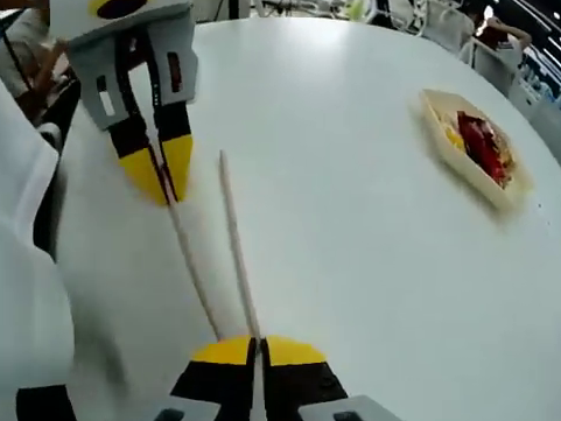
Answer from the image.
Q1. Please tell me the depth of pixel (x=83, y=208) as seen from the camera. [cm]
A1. 15.9 cm.

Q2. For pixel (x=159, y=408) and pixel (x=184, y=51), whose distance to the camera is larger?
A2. Pixel (x=184, y=51).

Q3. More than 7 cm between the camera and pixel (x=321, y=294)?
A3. Yes

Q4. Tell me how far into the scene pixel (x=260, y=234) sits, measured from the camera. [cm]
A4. Estimated at 16.3 cm.

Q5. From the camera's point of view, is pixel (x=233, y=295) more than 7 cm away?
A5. Yes

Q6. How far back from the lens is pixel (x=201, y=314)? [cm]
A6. I'd say 13.0 cm.

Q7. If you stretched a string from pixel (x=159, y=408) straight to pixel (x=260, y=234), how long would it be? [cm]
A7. It's about 12.6 cm.

